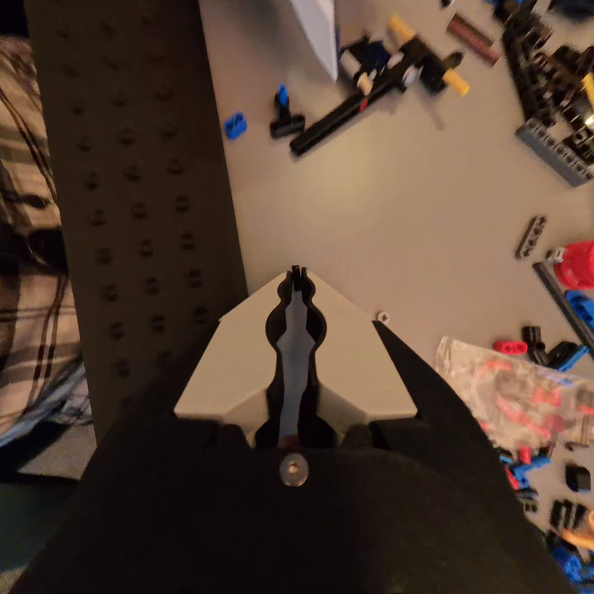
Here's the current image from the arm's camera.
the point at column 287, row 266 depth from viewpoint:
0.16 meters
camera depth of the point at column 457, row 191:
0.16 meters
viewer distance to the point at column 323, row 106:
0.16 meters
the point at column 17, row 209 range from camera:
0.15 meters
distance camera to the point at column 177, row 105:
0.14 meters
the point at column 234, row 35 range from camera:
0.16 meters
